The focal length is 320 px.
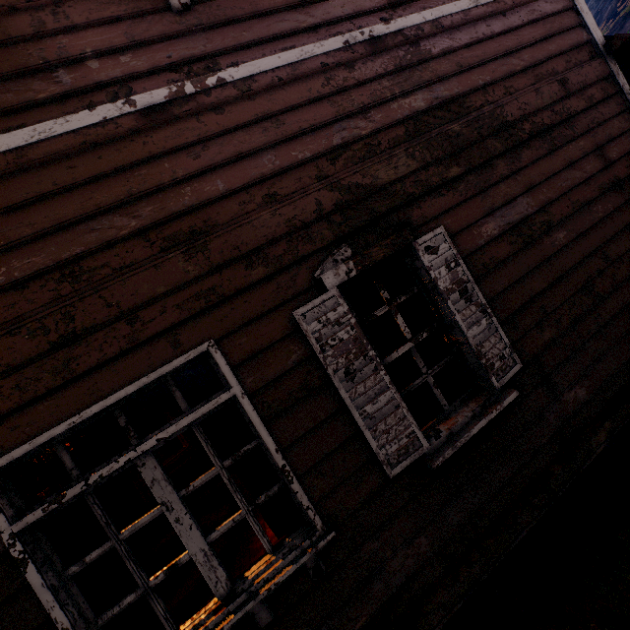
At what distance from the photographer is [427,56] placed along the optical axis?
2.89 meters

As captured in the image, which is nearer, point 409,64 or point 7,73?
point 7,73

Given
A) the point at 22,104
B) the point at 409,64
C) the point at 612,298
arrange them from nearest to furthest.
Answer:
the point at 22,104, the point at 409,64, the point at 612,298

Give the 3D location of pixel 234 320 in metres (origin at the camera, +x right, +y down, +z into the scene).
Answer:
(-0.54, 0.04, 2.14)

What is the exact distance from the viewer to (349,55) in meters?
2.67

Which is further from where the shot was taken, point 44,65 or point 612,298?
point 612,298

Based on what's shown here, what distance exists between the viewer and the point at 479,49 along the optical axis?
122 inches

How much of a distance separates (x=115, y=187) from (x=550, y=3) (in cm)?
490

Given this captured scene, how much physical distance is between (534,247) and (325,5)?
282cm

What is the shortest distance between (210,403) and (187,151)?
1.74 meters

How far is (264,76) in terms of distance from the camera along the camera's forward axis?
2438 millimetres

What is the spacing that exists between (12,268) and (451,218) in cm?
314

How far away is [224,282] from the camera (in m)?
2.16

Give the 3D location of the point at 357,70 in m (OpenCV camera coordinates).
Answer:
(0.36, -2.08, 2.68)

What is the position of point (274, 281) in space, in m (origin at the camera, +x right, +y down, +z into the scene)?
(-0.29, -0.24, 2.26)

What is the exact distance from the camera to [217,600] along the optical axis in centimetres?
194

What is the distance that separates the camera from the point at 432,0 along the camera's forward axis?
302cm

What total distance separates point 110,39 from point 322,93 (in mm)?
1515

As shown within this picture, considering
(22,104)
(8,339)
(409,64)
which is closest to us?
(8,339)

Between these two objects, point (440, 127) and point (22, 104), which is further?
point (440, 127)

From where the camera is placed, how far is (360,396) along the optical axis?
2252mm

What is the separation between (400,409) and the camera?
2301 millimetres

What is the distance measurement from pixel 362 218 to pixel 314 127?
2.65ft
